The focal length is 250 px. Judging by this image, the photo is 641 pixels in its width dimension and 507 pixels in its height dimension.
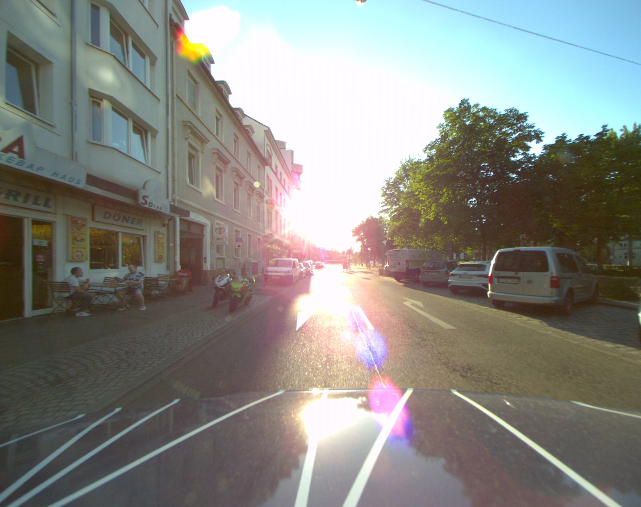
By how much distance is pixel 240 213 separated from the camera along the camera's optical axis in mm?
19522

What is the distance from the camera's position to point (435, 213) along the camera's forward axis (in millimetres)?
14394

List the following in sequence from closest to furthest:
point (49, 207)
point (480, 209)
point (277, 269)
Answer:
point (49, 207) < point (480, 209) < point (277, 269)

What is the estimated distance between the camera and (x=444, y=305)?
9018 mm

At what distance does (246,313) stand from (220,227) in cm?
822

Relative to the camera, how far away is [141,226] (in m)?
9.43

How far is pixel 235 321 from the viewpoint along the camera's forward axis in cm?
712

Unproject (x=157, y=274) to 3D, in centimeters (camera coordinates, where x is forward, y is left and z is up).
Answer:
(1025, 664, -87)

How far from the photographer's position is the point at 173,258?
11225 mm

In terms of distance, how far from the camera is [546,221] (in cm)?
1482

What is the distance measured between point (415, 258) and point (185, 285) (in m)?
13.4

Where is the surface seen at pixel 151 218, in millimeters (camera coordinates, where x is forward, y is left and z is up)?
(9699, 6426, 1292)

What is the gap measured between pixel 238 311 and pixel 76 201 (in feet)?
17.2

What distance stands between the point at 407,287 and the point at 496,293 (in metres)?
8.00

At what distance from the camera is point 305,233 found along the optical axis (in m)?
71.3

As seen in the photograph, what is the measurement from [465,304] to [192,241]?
13.8m

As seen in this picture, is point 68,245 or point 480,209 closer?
point 68,245

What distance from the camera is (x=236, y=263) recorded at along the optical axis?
17.2 metres

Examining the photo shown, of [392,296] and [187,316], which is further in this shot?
[392,296]

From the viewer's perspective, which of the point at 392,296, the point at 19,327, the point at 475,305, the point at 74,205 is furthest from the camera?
the point at 392,296

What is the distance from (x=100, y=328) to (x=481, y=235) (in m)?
18.3

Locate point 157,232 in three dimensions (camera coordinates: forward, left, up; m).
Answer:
(10.37, 6.62, 0.82)

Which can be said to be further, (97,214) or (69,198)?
(97,214)
